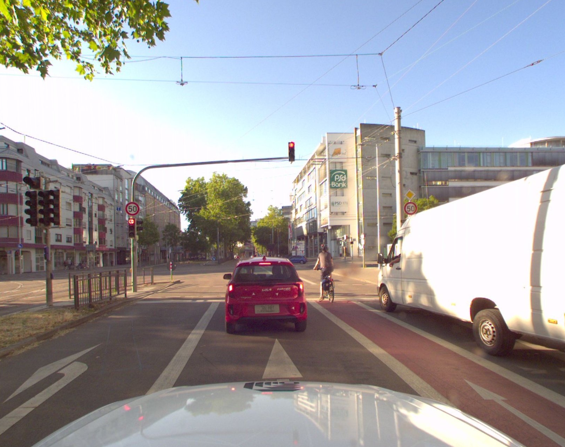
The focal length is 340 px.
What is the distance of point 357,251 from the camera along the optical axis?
6875cm

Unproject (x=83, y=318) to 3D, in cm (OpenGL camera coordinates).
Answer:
(-474, -223, -767)

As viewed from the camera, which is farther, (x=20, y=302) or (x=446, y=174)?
(x=446, y=174)

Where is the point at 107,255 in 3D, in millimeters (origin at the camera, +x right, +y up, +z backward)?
(-38780, -7015, -72684)

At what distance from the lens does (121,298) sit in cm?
1116

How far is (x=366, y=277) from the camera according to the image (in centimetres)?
2040

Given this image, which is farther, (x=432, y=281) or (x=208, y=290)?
(x=208, y=290)

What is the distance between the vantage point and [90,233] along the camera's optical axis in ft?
215

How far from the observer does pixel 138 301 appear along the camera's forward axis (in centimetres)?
1106

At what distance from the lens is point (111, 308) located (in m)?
9.23

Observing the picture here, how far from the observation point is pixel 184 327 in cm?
706

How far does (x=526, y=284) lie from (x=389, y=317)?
392 cm

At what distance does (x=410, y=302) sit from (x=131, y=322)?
21.0 feet

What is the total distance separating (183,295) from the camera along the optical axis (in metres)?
12.7

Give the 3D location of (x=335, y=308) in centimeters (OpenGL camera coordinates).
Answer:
(145, -236, -945)

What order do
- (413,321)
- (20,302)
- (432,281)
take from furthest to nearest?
(20,302), (413,321), (432,281)

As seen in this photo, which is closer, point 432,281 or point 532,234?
point 532,234

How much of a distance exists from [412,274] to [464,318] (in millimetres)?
1867

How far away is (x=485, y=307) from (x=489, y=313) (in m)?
0.71

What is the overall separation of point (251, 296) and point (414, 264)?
3750mm

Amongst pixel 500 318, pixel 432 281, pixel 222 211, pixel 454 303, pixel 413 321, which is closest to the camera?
pixel 500 318

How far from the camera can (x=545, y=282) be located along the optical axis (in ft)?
14.0

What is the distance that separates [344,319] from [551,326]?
4238 millimetres
